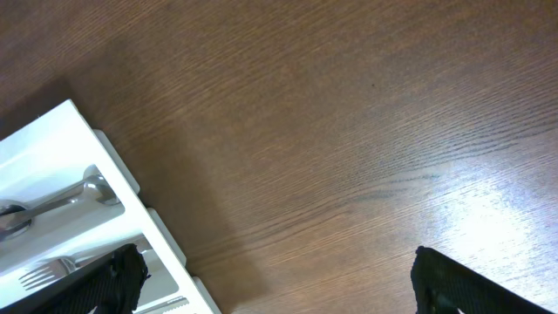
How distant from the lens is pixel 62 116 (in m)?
0.286

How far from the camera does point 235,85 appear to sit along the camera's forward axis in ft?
0.959

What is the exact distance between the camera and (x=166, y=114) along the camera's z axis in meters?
0.312

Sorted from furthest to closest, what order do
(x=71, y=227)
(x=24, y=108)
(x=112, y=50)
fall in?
(x=71, y=227) → (x=24, y=108) → (x=112, y=50)

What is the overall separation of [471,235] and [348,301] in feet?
0.520

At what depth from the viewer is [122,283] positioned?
8.2 centimetres

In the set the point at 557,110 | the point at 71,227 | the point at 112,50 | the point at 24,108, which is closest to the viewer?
the point at 557,110

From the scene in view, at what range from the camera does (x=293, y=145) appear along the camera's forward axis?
301 mm

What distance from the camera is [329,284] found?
34.1 centimetres

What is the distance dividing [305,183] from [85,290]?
256mm

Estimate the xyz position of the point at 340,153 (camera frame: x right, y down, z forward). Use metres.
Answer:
(0.067, -0.003, 0.296)

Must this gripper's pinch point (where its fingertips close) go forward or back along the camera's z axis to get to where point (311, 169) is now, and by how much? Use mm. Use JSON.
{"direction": "forward", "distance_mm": 210}

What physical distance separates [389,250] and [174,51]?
0.318m

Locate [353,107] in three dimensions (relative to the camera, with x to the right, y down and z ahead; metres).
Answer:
(0.077, -0.048, 0.281)

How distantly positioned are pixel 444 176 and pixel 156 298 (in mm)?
376

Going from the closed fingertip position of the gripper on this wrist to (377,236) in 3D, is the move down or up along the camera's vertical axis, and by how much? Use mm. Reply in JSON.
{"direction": "down", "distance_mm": 56}

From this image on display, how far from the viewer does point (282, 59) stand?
0.278 metres

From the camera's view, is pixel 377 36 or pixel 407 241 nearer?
pixel 377 36

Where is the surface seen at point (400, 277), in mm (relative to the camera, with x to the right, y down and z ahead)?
(144, 141, 325)

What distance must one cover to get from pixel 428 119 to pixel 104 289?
287mm

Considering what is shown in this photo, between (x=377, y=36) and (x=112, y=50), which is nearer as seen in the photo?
(x=377, y=36)

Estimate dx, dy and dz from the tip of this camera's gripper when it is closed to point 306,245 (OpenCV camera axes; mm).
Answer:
(35, 70, 236)

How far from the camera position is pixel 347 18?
26.0 centimetres

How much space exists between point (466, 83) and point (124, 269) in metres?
0.302

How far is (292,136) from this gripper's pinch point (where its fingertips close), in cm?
21.1

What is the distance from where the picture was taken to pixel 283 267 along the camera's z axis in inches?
13.53

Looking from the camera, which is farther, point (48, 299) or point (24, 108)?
point (24, 108)
